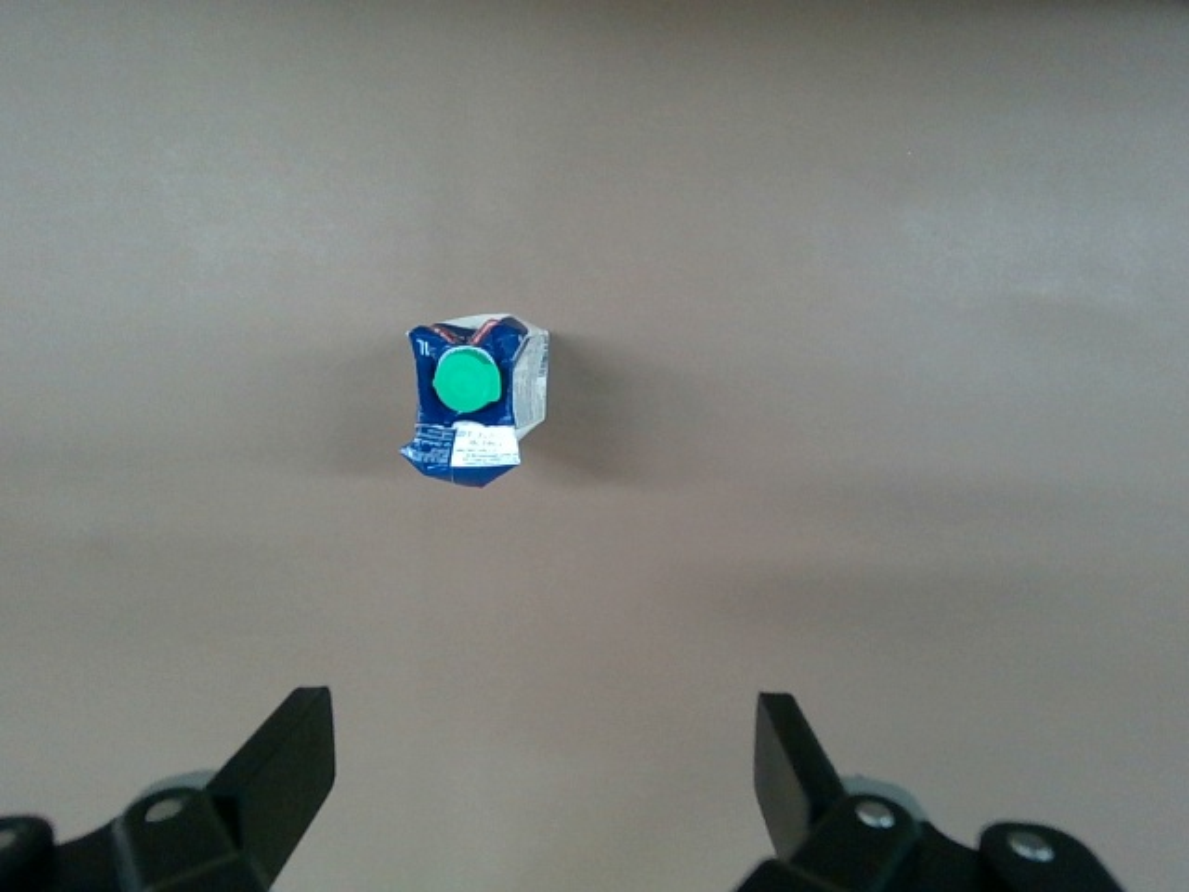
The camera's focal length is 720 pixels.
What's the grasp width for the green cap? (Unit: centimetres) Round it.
3
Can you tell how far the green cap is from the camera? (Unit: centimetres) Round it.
37
